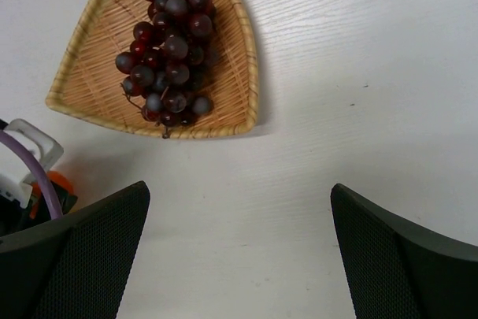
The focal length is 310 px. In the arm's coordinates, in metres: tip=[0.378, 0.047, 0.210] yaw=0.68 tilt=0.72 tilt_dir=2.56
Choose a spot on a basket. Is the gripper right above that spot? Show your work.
Basket: at (79, 42)
Spot straight below the gripper: (293, 133)
Error right in the image ≈ -0.229 m
Error up in the image ≈ 0.094 m
Image right, in the arm's axes = (cos(yaw), sin(yaw)) = (cos(0.68), sin(0.68)) = (0.778, 0.629)
Image up, in the arm's axes = (-sin(yaw), cos(yaw)) = (-0.629, 0.778)
Move = error right × image right + error up × image up = -0.229 × (0.778, 0.629) + 0.094 × (-0.629, 0.778) = (-0.237, -0.071) m
New position = tip + move = (0.378, 0.047) + (-0.237, -0.071) = (0.141, -0.024) m
Distance to move = √((-0.237)² + (-0.071)²) = 0.247 m
Lined up (within 0.02 m)? 0.247 ≥ 0.02, so no
